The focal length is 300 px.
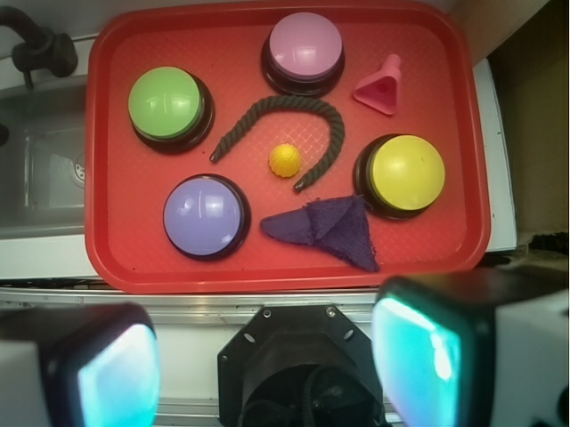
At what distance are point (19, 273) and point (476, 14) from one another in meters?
0.562

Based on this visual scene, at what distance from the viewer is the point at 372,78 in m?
0.279

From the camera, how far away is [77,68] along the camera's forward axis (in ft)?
1.040

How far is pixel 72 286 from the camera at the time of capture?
303 millimetres

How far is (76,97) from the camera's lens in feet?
1.033

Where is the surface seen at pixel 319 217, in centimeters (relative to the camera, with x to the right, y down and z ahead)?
(4.6, 0.0, 28.2)

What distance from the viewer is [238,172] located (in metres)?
0.306

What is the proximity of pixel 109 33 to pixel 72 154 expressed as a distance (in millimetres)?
140

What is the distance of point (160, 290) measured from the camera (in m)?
0.287

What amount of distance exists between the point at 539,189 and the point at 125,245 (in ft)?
1.467

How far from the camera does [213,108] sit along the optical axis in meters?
0.304

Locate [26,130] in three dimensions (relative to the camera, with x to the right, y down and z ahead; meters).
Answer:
(-0.280, -0.100, 0.313)

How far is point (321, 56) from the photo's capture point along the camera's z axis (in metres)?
0.278

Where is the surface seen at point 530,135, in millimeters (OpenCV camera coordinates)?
(290, -92, 301)

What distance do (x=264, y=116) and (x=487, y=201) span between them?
251 mm

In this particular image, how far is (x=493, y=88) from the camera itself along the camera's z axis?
327 mm

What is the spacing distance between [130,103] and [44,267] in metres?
0.198

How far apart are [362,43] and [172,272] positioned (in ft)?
1.060
